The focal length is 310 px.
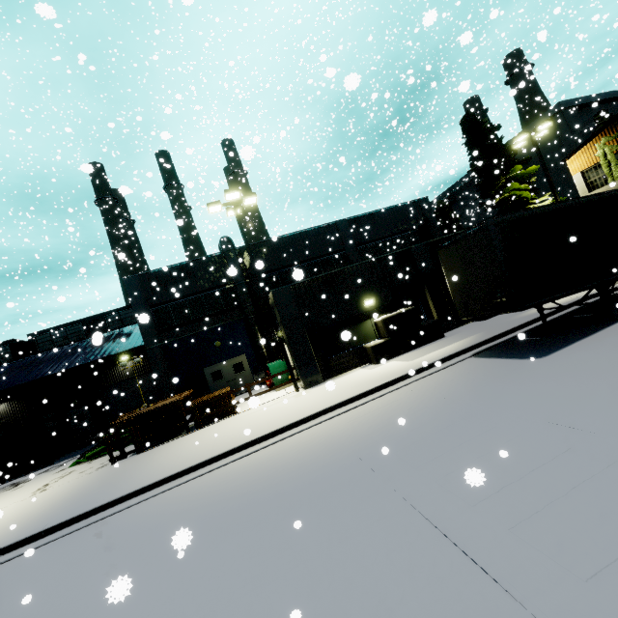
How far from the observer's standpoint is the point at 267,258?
76.9ft

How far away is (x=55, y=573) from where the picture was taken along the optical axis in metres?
6.34

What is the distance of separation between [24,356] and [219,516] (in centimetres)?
3325

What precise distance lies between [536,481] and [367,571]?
8.47 feet

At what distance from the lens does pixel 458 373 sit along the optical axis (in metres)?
9.98

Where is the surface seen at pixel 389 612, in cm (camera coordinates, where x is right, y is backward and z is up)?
(82, -315, -310)

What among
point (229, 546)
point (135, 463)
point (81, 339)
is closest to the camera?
point (229, 546)

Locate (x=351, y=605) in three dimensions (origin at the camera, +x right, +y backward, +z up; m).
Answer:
(0.46, -3.37, -3.24)

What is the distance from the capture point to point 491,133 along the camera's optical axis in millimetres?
23359

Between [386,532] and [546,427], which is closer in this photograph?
[386,532]

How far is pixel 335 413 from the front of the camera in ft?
32.8

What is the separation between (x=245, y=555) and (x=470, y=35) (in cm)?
747

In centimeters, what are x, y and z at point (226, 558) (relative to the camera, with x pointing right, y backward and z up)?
(-131, -489, -395)

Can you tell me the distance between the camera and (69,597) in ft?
17.6

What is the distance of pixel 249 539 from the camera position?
5172 millimetres

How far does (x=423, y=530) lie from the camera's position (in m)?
4.07

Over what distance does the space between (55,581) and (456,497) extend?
25.2 ft

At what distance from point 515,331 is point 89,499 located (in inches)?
631

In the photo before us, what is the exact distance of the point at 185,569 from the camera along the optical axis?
16.4 ft

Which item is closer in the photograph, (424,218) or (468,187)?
(424,218)

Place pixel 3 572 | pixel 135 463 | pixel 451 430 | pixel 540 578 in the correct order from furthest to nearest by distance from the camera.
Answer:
pixel 135 463 → pixel 3 572 → pixel 451 430 → pixel 540 578

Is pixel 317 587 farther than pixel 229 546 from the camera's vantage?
No

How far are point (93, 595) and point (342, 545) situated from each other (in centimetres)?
443
